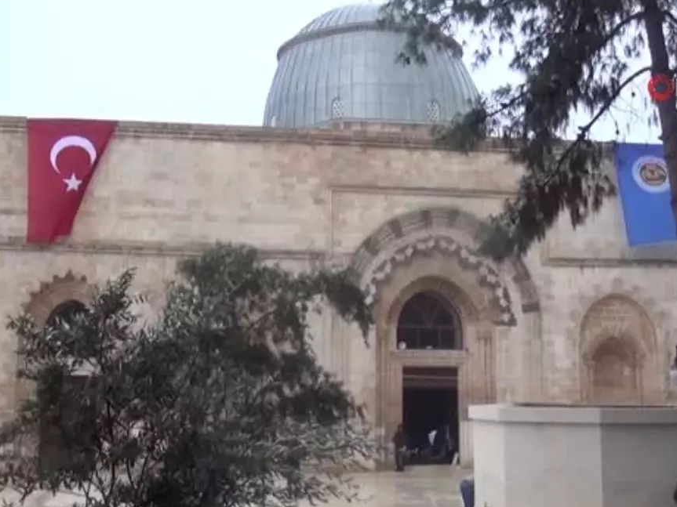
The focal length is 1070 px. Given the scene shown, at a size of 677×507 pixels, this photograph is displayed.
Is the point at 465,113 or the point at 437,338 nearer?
the point at 465,113

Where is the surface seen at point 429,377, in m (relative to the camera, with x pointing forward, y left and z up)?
(22.30, -1.90, -2.59)

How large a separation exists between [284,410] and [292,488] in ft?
7.25

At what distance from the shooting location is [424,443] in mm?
23026

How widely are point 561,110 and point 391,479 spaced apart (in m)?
11.4

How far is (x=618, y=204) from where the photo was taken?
74.6 feet

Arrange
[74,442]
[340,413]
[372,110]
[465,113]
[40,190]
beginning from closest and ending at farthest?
[74,442] → [465,113] → [340,413] → [40,190] → [372,110]

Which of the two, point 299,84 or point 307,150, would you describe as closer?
point 307,150

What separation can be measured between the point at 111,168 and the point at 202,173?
1778 mm

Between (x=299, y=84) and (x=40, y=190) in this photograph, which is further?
(x=299, y=84)

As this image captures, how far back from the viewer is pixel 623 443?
10.3 meters

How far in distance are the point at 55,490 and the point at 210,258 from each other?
9519mm

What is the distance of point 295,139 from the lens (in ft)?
72.0

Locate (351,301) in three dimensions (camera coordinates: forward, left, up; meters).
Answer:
(16.45, -0.21, -0.74)

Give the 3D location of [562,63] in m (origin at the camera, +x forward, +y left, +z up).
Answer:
(9.08, -1.91, 1.62)

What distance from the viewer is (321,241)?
21.6 metres

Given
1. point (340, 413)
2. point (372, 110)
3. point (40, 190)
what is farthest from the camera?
point (372, 110)

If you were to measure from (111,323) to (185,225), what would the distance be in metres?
14.8

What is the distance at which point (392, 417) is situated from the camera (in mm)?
21709

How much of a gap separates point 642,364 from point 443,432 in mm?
4441

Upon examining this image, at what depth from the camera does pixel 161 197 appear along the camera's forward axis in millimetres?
21369

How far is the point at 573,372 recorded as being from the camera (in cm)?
2201

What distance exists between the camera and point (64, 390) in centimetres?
643
